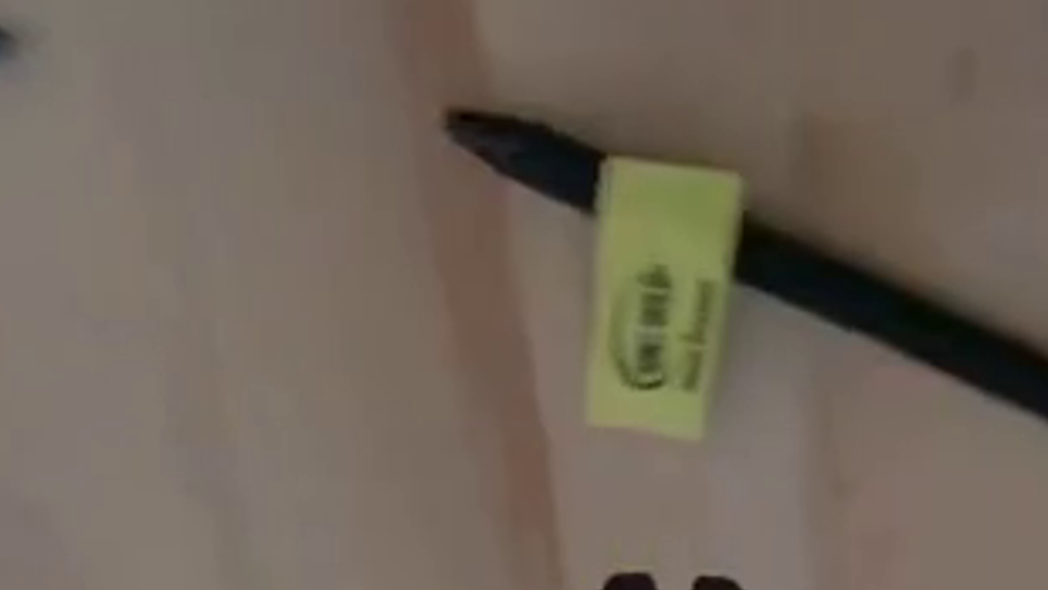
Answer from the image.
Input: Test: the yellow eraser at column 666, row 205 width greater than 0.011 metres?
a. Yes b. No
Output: a. Yes
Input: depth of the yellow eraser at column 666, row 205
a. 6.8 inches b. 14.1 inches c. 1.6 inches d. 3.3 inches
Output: a. 6.8 inches
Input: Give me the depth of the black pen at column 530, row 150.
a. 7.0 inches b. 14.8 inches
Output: a. 7.0 inches
